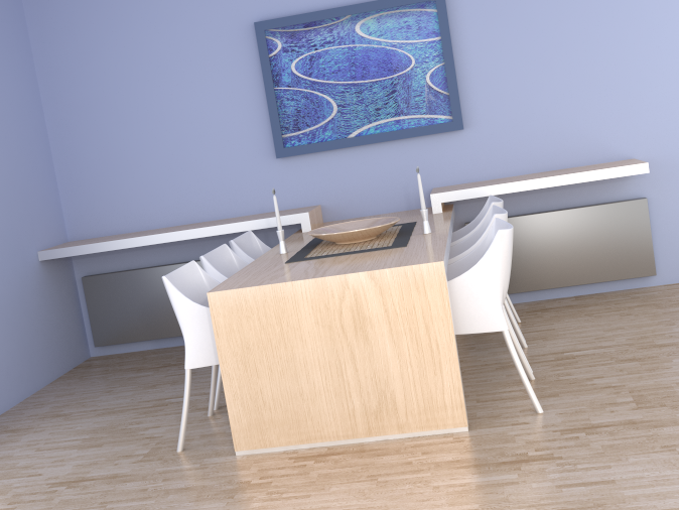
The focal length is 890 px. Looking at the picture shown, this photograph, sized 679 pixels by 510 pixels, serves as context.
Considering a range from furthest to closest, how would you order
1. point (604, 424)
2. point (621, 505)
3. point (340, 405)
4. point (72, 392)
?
point (72, 392), point (340, 405), point (604, 424), point (621, 505)

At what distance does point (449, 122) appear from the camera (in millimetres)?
5745

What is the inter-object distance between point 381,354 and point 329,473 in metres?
0.53

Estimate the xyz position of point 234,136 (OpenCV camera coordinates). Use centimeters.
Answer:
(-71, -80, 603)

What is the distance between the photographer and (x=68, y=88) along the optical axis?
615 cm

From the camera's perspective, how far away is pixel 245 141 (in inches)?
237

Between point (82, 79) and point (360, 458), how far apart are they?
12.2ft

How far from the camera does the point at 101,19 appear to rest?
238 inches

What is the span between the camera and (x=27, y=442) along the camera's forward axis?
4.57 metres

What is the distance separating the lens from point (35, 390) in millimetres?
5629

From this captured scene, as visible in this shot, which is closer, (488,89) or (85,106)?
(488,89)

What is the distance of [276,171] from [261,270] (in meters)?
1.96

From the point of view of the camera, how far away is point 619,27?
18.3ft

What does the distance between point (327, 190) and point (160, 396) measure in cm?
181

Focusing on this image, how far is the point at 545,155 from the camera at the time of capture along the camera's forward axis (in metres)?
5.76

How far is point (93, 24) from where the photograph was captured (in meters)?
6.06

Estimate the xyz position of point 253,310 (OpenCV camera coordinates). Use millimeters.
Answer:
(-360, 234, 3755)

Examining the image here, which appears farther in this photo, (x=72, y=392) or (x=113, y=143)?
(x=113, y=143)

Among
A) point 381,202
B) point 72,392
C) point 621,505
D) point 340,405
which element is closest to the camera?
point 621,505

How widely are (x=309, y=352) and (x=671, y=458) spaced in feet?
4.78

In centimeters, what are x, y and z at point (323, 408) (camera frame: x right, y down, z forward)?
(-7, 65, 378)

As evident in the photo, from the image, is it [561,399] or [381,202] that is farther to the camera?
[381,202]

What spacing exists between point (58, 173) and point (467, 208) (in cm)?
284
